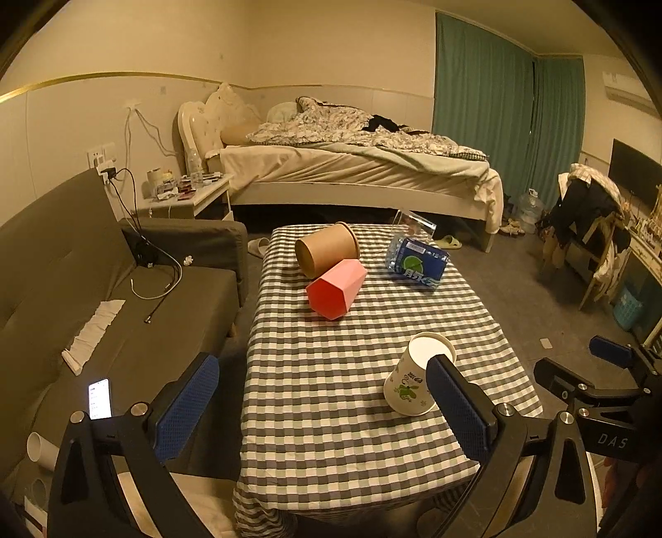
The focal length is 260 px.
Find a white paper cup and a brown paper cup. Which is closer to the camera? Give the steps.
White paper cup: pixel (408, 395), depth ≈ 24.0 cm
Brown paper cup: pixel (318, 251), depth ≈ 41.0 cm
Comparison: 24.0 < 41.0
Answer: white paper cup
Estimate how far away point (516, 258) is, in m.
1.58
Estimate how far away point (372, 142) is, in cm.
136.9
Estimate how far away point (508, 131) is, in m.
2.21
